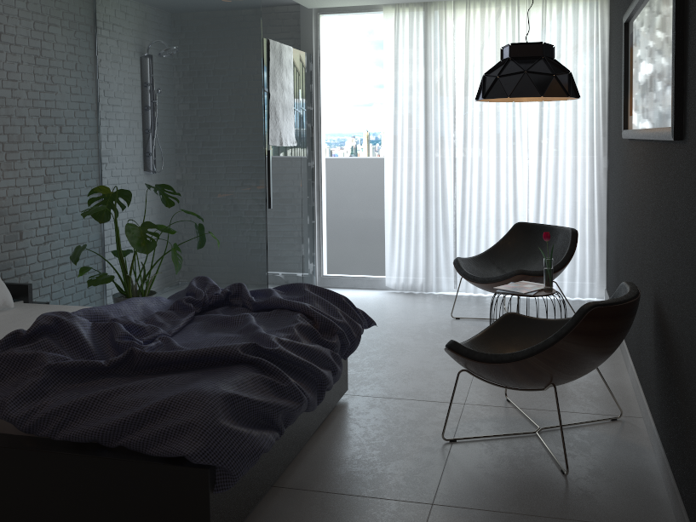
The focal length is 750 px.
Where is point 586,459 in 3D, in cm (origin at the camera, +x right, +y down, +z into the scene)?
(100, 83, 323)

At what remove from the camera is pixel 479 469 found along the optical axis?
10.4 feet

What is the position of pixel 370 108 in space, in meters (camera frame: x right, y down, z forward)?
(0.20, -1.35, 6.58)

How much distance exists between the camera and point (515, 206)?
6231 millimetres

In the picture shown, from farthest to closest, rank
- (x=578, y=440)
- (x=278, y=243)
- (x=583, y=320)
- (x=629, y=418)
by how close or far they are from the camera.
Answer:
1. (x=278, y=243)
2. (x=629, y=418)
3. (x=578, y=440)
4. (x=583, y=320)

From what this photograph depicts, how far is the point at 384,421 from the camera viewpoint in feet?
12.1

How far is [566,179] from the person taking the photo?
612 cm

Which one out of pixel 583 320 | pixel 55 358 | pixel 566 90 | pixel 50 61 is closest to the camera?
pixel 55 358

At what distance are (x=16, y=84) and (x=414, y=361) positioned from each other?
10.5 feet

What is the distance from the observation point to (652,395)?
11.2 feet

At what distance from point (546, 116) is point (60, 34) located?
3825mm

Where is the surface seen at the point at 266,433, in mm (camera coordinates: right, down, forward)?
(-277, 583, 2617)

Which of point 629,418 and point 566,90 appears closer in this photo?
point 629,418

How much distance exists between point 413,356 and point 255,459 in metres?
2.32

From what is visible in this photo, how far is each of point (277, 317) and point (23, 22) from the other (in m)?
3.10

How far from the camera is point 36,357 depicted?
280 cm

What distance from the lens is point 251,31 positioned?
214 inches

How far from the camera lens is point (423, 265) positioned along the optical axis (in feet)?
21.6

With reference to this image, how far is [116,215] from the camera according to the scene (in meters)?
5.18

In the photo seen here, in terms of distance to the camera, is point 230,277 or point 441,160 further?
point 441,160

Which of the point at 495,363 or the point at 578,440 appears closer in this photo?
the point at 495,363

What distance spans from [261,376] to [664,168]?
1.80 meters

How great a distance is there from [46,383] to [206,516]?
773 mm
